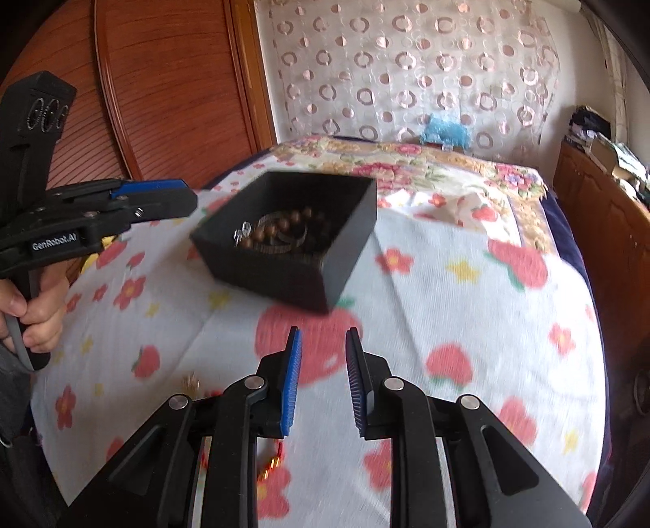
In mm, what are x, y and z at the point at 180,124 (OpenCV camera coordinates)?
(-600, -624, 781)

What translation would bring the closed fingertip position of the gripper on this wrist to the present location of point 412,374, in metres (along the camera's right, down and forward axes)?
(0.057, 0.029, 0.018)

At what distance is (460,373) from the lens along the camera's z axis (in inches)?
5.54

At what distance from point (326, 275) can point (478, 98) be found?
6.541 feet

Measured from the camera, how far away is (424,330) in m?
0.168

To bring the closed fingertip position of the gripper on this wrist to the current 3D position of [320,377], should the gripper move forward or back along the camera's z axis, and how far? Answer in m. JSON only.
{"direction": "forward", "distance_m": 0.026}

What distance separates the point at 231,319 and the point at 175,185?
4.59 inches

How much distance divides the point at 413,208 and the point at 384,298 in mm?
655

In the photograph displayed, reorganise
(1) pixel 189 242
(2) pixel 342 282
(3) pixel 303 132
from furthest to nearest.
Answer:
(3) pixel 303 132, (1) pixel 189 242, (2) pixel 342 282

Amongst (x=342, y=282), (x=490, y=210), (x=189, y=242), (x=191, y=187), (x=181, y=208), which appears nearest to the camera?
(x=181, y=208)

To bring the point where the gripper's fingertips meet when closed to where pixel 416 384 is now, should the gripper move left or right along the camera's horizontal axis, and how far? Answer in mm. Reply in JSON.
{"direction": "right", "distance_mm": 58}

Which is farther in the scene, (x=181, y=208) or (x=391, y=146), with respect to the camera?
(x=391, y=146)

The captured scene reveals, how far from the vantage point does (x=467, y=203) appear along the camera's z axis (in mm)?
616

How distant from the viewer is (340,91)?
1.621 metres

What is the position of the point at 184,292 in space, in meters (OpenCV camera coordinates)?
(-0.140, 0.019, 0.224)

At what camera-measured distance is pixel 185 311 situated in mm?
207

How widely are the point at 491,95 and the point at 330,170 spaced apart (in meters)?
1.425

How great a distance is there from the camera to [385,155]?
3.649ft

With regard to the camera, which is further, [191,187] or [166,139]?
[191,187]

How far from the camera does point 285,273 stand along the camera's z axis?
16.6 centimetres

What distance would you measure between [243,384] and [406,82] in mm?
2054

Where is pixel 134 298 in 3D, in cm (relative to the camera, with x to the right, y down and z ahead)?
(-21.8, 2.9, 22.7)

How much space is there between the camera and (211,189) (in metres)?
0.829

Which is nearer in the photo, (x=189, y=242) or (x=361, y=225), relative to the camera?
(x=361, y=225)

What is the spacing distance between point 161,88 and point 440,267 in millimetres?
1112

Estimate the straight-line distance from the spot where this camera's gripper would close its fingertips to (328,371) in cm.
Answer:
3.9

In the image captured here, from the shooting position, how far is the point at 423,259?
0.718ft
